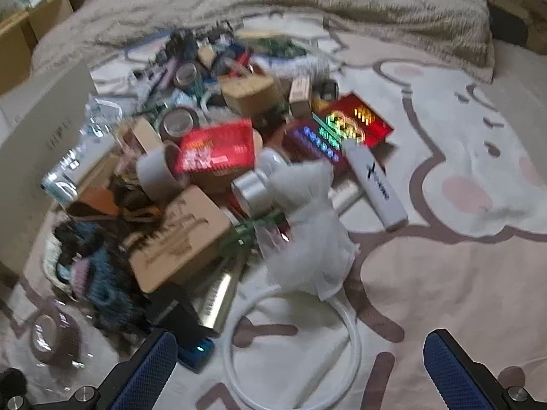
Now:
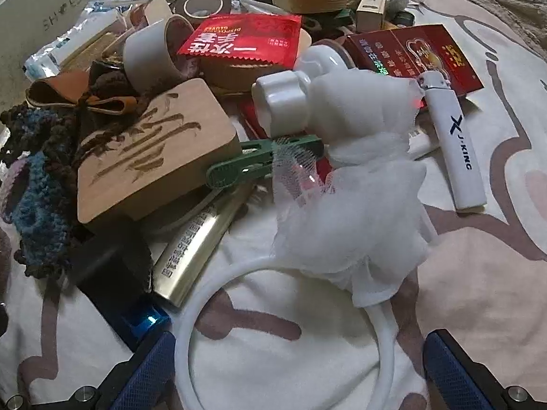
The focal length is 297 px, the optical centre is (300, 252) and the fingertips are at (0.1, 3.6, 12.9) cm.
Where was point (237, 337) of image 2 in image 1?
[259, 342]
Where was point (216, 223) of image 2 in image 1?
[231, 278]
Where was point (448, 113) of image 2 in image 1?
[363, 165]
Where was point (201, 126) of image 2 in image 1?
[208, 221]
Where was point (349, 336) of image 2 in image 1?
[328, 325]
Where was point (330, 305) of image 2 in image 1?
[313, 310]
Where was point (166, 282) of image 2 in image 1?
[207, 320]
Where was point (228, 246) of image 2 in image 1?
[241, 290]
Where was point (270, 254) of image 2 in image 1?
[266, 288]
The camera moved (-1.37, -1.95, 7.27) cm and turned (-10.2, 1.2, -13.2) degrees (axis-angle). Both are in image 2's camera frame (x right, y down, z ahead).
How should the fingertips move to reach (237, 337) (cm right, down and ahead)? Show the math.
Match in image 1: (259, 342)
Lens distortion: small
With the camera's turn undone = (259, 342) rotated by (10.2, -1.2, 13.2) degrees = (241, 275)
Parallax in y = 275 - 337 = -62 px
Pixels from centre = 275 - 252 = 23 px
Depth = (focal length * move down - pixels from centre * move ahead) / parallax = (297 * (-1.95) - 23 * 7.27) / (-62) = (-579.15 - 167.21) / (-62) = -746.36 / (-62) = 12.0 cm
Right of the camera: about -2.6 cm
Down from the camera: about 3.6 cm
From the fingertips = (right, down, depth) - fingertips = (-2.6, 3.6, 12.0) - (0.1, 3.6, 12.9) = (-2.7, 0.0, -0.9) cm
Between the fingers? maybe
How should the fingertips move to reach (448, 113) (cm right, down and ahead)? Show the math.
Match in image 1: (363, 165)
Lens distortion: too large to triangulate
Depth by eye: about 12.6 cm
Right of the camera: about 7.6 cm
Down from the camera: about -7.1 cm
From the fingertips = (right, down, depth) - fingertips = (7.6, -7.1, 12.6) - (0.1, 3.6, 12.9) = (7.5, -10.7, -0.3) cm
Between the fingers? no
